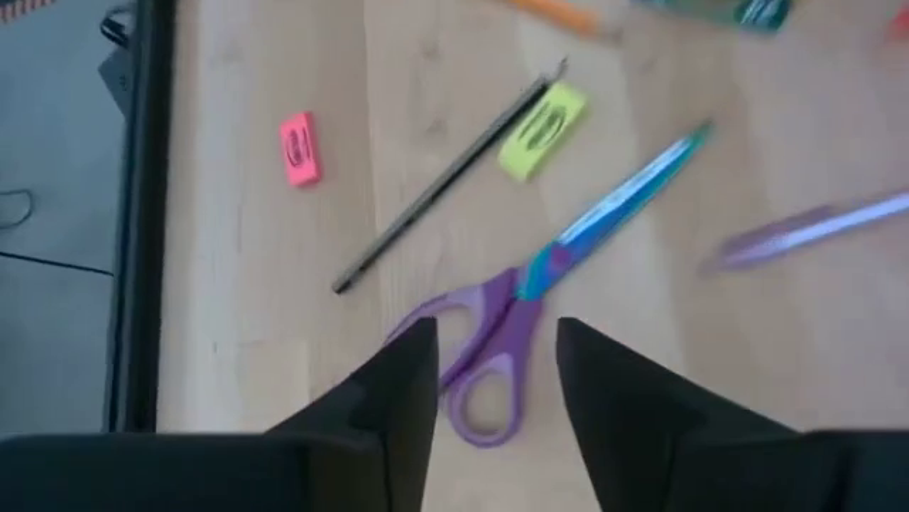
Question: Does the pink eraser at (297, 150) lie left or right of the jaws? Tell me briefly.
Answer: Left, as far as I can tell.

Question: Relative distance to fingertips: is the yellow eraser at (541, 131) or the purple-handled scissors closer? Tell me briefly.
Answer: The purple-handled scissors are nearer.

Question: Must the end effector translate rightward to align with the thin dark pencil? Return a boolean.
Answer: False

Question: Must the jaws be moved left so they line up with the lilac pen? Return a boolean.
Answer: False

Question: Vertical misalignment, gripper frame, to the thin dark pencil: how much and which way? No need to be exact. Tell me briefly.
Answer: I'd say 1 centimetre up.

Question: How far must the jaws travel forward to reach the level of the thin dark pencil? No need to be exact. Tell me briefly.
Answer: That'd be 15 centimetres.

Question: Along the tool's pointing axis, how far past the tip is the pink eraser at (297, 150)? No need to be exact. Tell me briefly.
Answer: 18 centimetres in the pointing direction.

